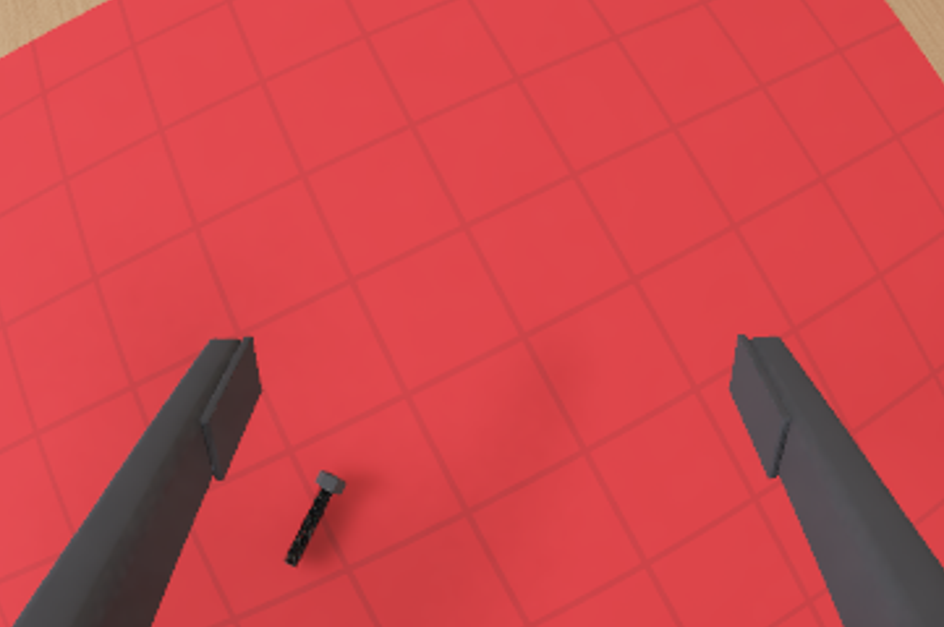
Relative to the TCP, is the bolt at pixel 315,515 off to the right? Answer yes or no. No
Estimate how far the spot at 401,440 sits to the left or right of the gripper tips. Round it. Left 2 cm
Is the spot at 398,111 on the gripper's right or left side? Left
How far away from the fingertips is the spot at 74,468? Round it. 13 cm
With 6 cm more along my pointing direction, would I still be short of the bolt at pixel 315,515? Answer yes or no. No
